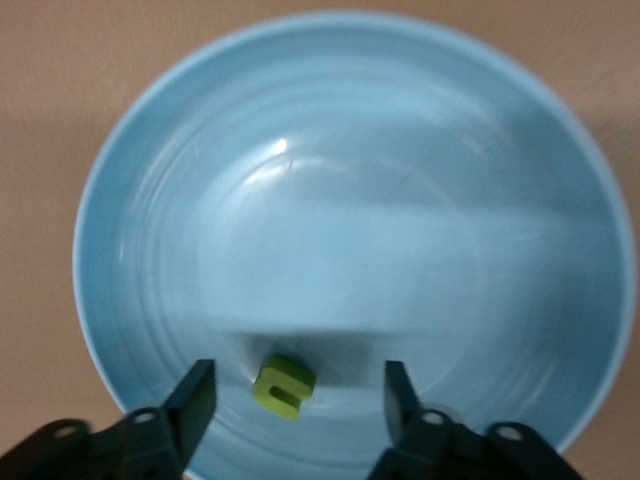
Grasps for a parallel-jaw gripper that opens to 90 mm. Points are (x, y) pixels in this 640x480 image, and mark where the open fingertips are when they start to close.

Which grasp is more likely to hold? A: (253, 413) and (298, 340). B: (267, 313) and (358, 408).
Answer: A

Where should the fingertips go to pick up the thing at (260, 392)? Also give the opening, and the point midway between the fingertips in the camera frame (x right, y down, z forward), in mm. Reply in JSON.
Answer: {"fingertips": [[238, 358], [328, 408]], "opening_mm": 47, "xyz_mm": [-18, 63, 174]}

